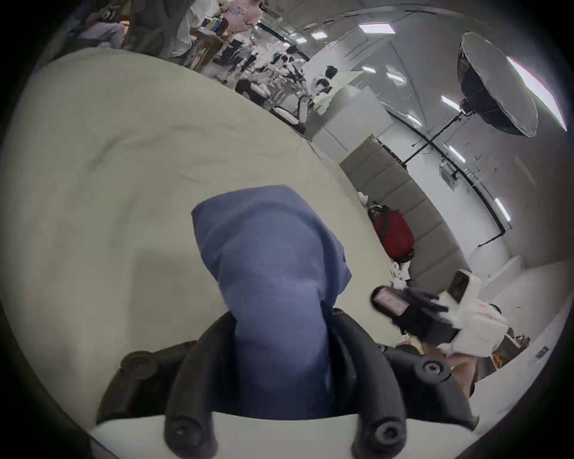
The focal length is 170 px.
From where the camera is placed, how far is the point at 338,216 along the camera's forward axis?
50.6cm

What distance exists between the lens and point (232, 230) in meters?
0.090

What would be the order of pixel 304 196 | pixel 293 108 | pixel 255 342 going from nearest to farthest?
pixel 255 342 < pixel 304 196 < pixel 293 108

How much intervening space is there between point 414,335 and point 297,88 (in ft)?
11.647

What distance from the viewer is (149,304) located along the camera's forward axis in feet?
0.316

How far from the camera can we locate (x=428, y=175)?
443.6cm

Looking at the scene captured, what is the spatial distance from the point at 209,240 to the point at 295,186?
1.127ft

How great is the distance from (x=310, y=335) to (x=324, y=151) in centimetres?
359.8

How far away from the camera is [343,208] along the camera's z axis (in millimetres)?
603

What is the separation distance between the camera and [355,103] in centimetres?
238.4

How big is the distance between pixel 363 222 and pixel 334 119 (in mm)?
2846

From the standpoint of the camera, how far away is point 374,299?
19.4cm

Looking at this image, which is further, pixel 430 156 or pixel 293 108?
pixel 430 156

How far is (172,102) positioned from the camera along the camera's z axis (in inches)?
10.14

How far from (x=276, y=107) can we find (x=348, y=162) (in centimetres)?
220.3

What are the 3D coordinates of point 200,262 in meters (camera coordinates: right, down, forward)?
(-0.084, 0.031, 0.150)

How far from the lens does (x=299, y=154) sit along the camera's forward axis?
0.635m

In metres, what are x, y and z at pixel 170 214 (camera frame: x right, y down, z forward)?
(-0.123, -0.017, 0.152)

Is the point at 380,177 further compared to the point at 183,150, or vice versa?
the point at 380,177

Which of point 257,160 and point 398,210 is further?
point 398,210

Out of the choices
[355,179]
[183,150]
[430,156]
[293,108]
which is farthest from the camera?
[430,156]

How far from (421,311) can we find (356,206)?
692mm

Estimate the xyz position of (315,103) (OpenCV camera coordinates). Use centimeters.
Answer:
(53.8, -239.7, 262.0)
